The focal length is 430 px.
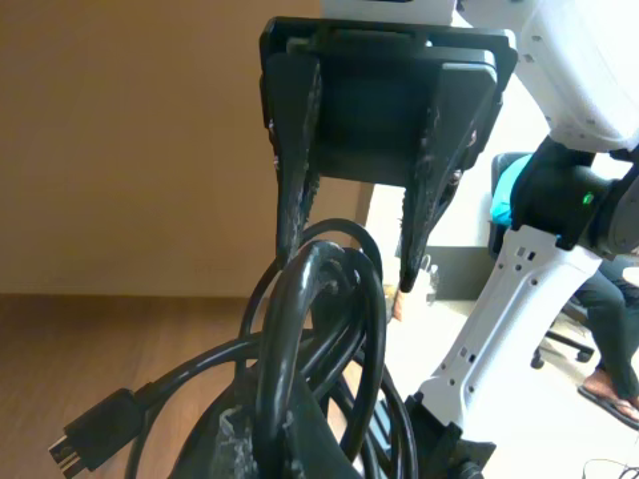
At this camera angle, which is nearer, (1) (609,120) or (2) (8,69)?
(1) (609,120)

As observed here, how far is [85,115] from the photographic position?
0.747m

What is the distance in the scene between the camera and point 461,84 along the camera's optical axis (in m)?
0.156

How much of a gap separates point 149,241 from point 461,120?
81.1 centimetres

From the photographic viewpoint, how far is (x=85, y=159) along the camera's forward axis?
774 mm

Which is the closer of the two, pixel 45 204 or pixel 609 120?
pixel 609 120

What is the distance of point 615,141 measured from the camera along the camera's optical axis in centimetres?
35.6

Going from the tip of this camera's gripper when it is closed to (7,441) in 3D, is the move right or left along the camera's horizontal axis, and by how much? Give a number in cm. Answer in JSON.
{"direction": "left", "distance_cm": 38.6}

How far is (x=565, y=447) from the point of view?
1893mm

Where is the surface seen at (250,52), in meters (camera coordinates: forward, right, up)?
(0.766, -0.124, 0.336)

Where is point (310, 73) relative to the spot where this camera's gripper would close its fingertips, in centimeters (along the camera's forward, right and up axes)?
(6.6, 0.7, 9.5)

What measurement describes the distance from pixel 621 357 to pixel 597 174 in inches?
82.69

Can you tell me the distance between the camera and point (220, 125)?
799mm

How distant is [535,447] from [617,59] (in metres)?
1.961

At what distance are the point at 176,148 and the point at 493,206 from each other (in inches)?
78.78

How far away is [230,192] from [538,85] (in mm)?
620

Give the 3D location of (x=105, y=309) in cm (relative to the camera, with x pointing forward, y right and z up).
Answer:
(83.1, -43.1, -14.1)

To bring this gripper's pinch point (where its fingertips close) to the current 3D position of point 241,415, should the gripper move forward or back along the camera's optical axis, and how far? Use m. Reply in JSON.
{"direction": "back", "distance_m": 0.022}

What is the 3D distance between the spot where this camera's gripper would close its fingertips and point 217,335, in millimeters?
742

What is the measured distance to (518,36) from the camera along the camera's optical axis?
0.974 feet

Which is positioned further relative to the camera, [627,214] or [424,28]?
[627,214]

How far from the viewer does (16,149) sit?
746 millimetres

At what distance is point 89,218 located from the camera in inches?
32.16

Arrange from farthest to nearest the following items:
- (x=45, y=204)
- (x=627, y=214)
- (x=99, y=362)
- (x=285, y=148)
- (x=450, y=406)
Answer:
(x=45, y=204) > (x=99, y=362) > (x=450, y=406) > (x=627, y=214) > (x=285, y=148)

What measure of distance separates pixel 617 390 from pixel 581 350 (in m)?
0.443

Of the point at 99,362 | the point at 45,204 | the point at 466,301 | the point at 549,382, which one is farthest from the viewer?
the point at 466,301

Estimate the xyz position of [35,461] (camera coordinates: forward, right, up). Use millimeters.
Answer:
(488, -345, -270)
